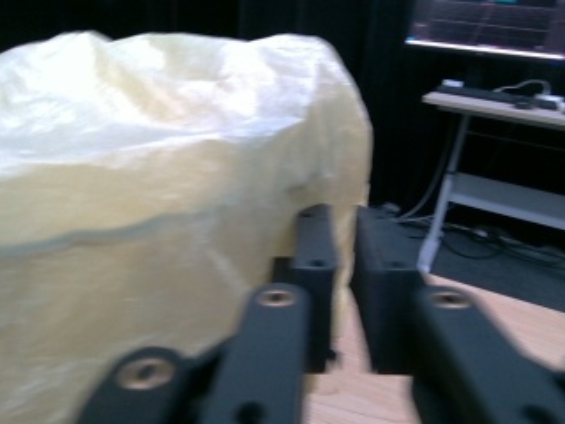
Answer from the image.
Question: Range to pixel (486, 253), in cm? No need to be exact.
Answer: 180 centimeters

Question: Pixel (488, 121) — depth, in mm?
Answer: 1612 millimeters

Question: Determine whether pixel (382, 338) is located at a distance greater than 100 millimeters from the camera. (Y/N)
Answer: N

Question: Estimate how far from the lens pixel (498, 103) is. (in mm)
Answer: 1307 millimeters

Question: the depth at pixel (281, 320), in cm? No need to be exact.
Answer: 7 centimeters

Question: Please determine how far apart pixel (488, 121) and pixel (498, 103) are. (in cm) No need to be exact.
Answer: 33 centimeters

